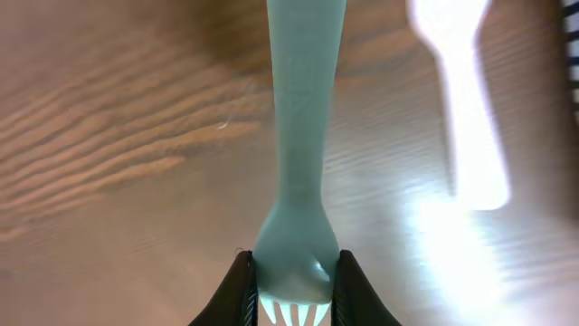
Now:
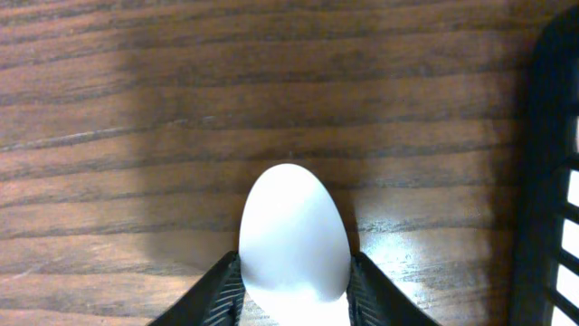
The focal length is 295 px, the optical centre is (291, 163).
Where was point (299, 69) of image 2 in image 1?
out of view
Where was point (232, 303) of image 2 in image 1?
on the gripper
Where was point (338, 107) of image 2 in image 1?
out of view
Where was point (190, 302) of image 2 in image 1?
on the gripper
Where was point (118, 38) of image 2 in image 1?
out of view
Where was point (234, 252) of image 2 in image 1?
on the gripper
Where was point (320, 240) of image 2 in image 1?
out of view
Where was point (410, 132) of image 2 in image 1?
out of view
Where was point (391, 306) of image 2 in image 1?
on the gripper
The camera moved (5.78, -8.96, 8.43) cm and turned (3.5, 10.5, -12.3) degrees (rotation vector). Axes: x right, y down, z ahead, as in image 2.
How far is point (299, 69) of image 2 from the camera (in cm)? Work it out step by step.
Same point in image 1: out of view, so can't triangulate
Depth: about 8.1 cm
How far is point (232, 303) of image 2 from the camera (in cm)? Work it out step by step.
Same point in image 1: it moves with the camera, so can't triangulate
Depth: about 8.3 cm
